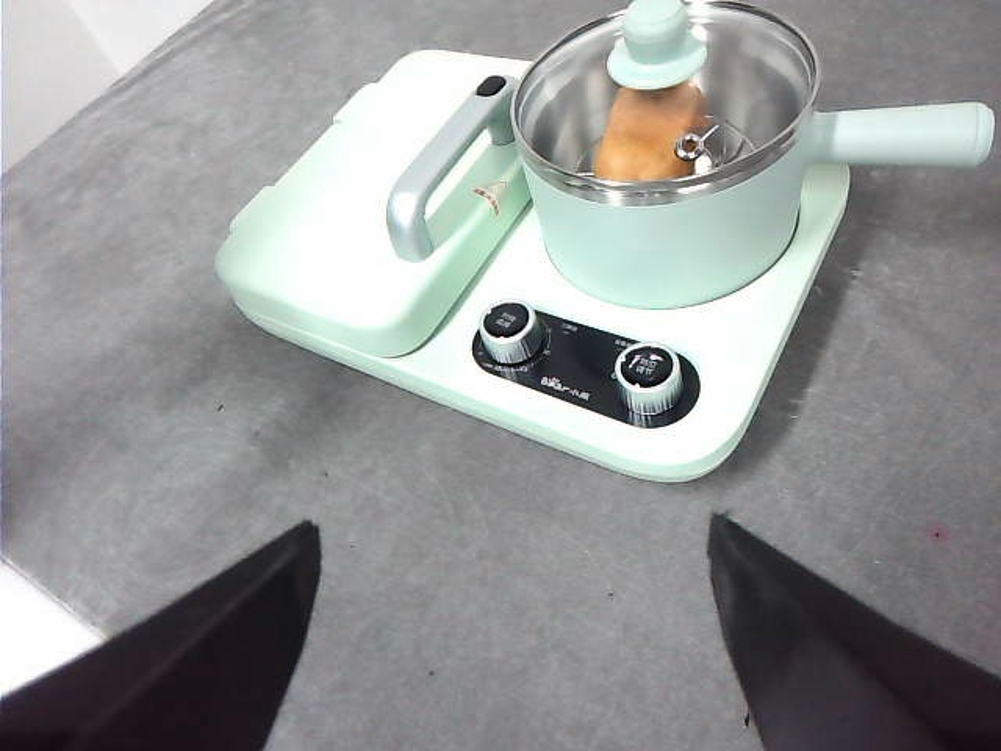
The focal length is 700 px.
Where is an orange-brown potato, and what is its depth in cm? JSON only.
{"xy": [645, 133], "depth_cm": 36.4}
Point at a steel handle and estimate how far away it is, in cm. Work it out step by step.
Pixel: (438, 166)
Edges: (392, 246), (514, 77)
Apparent span = sqrt((514 - 392)**2 + (246 - 77)**2) = 208 px
Real span ~ 13.2 cm
Distance = focal length * real span / apparent span = 700 * 13.2 / 208 = 44.4 cm
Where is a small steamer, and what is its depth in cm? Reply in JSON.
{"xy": [674, 237], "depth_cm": 35.5}
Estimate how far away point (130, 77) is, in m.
0.84
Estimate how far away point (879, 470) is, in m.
0.38
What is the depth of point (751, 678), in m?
0.10
